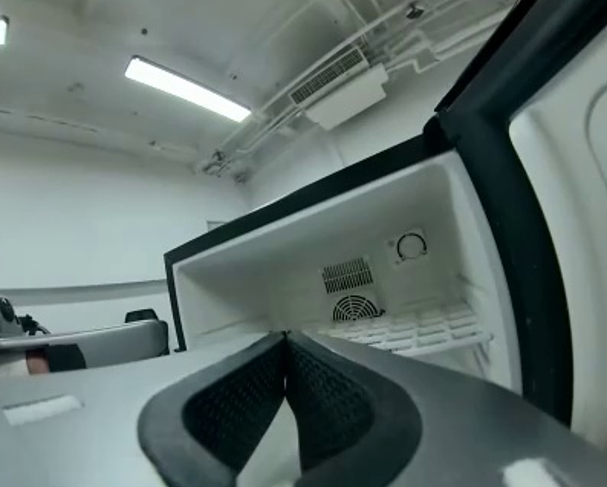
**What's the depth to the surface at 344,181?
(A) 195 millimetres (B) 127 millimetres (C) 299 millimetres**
A

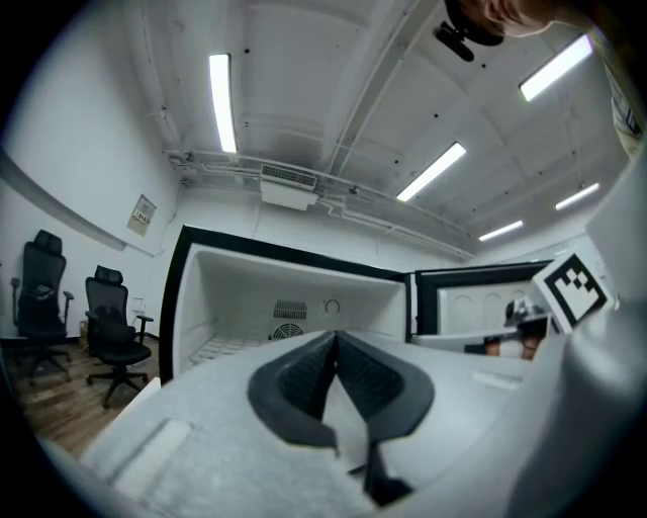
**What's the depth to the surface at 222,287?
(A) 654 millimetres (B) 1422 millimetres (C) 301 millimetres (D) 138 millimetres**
C

